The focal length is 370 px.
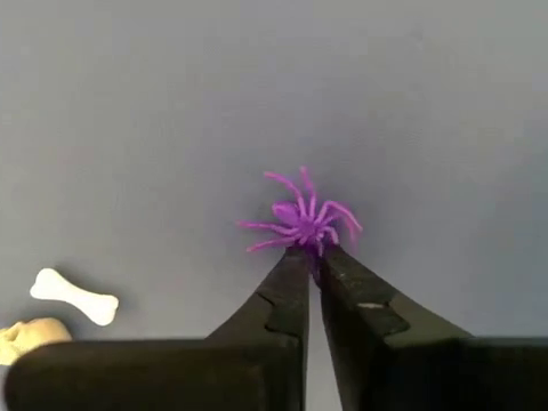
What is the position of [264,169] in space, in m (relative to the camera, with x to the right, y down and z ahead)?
(-0.003, -0.010, 0.103)

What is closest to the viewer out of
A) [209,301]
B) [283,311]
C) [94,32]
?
[283,311]

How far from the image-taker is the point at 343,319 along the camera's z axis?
0.261 ft

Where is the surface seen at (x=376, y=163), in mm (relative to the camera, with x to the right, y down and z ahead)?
(28, -11, 103)

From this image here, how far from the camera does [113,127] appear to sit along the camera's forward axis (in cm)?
10.1

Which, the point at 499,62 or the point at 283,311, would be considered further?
the point at 499,62

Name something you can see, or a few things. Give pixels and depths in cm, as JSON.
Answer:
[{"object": "purple spider", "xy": [304, 220], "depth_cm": 10.6}]

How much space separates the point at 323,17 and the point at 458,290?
0.09 m

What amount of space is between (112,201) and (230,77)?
4.8 centimetres

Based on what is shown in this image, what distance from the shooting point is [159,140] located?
0.333ft

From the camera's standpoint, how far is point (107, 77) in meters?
0.10

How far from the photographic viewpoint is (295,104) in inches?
3.88

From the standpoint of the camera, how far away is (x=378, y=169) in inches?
4.06

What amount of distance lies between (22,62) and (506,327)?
0.16 metres

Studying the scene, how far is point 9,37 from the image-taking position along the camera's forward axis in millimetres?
95

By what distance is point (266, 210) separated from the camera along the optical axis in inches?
4.19

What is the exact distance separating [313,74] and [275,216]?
40mm
